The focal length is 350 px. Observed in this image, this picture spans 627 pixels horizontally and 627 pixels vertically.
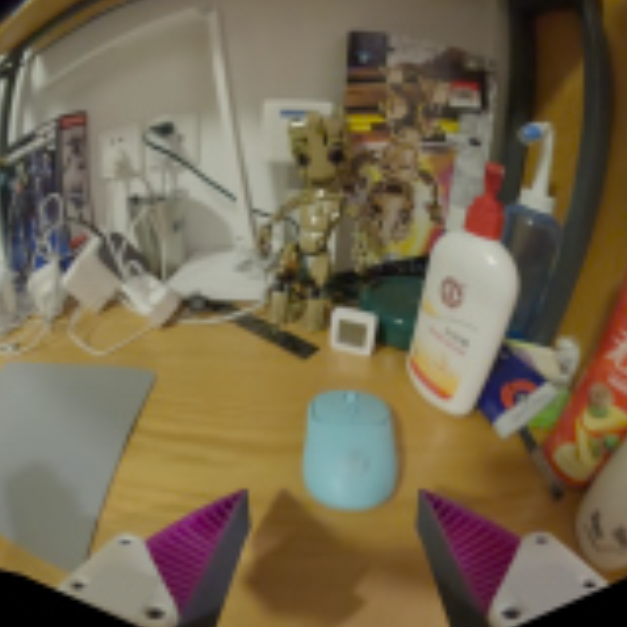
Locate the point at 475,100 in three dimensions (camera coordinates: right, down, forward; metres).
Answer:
(0.192, -0.275, 0.330)

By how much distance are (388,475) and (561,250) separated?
29.2cm

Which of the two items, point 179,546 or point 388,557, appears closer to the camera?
point 179,546

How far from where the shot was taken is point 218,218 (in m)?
0.504

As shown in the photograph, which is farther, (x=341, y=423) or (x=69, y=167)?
(x=69, y=167)

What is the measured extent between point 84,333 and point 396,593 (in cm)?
43.3

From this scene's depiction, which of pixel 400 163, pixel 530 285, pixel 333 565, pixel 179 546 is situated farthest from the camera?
pixel 400 163

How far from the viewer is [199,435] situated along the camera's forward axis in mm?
249

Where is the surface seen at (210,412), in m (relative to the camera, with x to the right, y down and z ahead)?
(-0.087, 0.080, 0.272)

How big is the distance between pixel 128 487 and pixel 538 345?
0.431m

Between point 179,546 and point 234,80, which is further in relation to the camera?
point 234,80

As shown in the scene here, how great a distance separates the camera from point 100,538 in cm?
16.1

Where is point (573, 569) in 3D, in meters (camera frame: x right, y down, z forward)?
(0.076, 0.071, 0.055)

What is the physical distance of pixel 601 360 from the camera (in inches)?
6.79

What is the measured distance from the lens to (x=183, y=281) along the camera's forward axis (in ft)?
1.403

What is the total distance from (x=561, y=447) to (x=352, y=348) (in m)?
0.220

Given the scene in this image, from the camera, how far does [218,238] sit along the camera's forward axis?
519mm

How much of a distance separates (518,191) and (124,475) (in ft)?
1.854

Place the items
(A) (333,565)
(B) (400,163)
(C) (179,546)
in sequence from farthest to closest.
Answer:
(B) (400,163) → (A) (333,565) → (C) (179,546)

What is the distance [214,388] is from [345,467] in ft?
0.495

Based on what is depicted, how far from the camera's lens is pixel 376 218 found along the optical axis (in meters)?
0.426

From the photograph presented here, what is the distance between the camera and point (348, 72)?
0.332 m

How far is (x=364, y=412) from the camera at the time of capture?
0.802 feet
